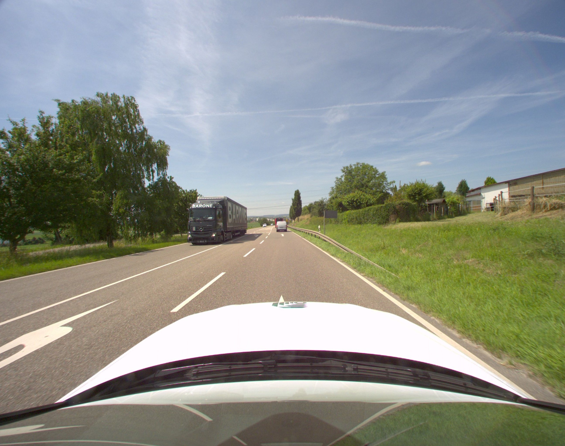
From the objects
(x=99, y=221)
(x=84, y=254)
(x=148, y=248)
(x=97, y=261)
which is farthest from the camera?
(x=99, y=221)

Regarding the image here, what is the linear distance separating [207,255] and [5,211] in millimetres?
9303

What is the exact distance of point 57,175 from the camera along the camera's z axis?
11.9 m

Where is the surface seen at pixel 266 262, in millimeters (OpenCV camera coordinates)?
(-772, 1574, 8365)

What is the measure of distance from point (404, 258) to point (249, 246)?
383 inches

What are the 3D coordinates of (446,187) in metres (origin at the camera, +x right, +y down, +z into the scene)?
(29.23, -6.14, 38.49)

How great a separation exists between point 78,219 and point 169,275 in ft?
37.0

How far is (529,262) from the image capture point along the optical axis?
4.31 m

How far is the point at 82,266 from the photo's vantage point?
28.3 feet

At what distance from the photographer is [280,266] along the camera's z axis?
7483 millimetres

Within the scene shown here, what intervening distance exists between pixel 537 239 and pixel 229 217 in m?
19.0

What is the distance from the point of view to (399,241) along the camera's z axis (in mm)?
8952

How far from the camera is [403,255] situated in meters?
7.49

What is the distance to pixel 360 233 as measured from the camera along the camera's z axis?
14.7 meters

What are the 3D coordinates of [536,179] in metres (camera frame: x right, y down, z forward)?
(45.70, -7.72, 38.69)

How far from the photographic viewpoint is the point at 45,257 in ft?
32.3

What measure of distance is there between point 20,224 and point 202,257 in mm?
8985

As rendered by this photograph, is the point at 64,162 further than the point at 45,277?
Yes

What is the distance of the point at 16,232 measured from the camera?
10.6m

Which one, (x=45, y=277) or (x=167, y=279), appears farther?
(x=45, y=277)

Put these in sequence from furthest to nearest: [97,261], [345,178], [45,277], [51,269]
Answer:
[345,178]
[97,261]
[51,269]
[45,277]

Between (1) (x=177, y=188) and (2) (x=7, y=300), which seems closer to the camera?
(2) (x=7, y=300)

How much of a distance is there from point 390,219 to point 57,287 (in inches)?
668
